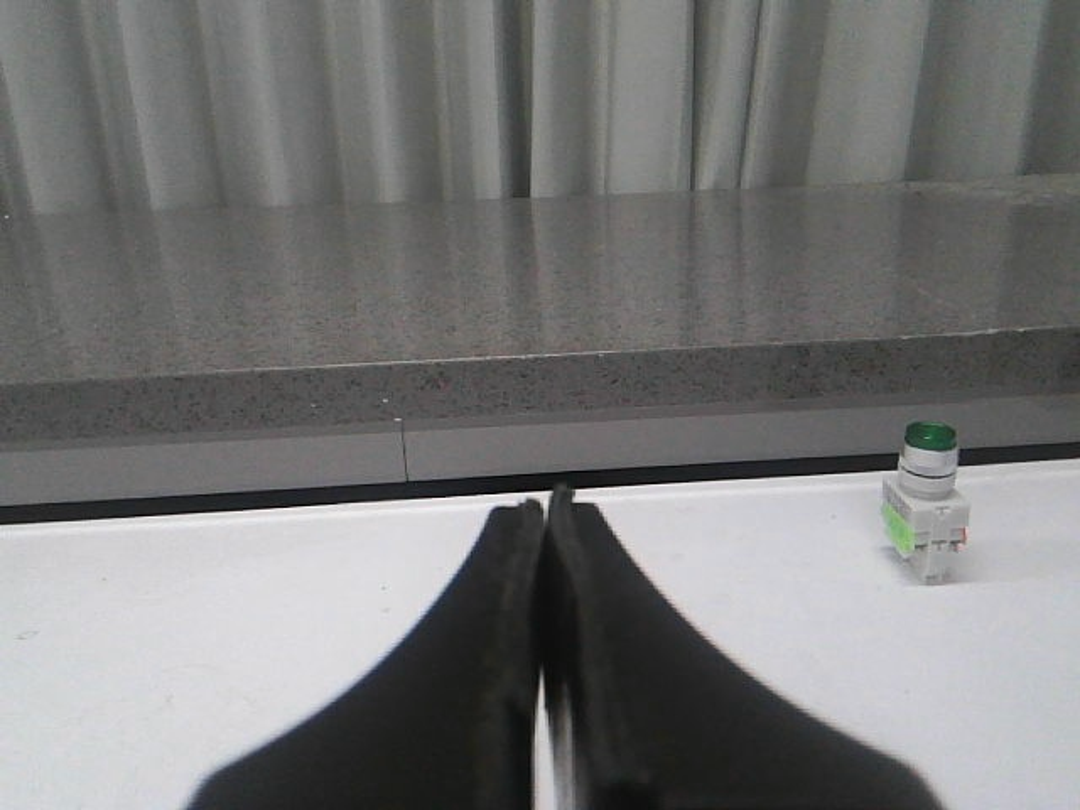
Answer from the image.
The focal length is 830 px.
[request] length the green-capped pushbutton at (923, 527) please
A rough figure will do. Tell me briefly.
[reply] 8 cm, roughly.
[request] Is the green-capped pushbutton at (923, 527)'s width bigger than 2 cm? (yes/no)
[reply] yes
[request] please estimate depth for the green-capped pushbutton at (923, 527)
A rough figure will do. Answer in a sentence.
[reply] The camera is 42 cm from the green-capped pushbutton at (923, 527).
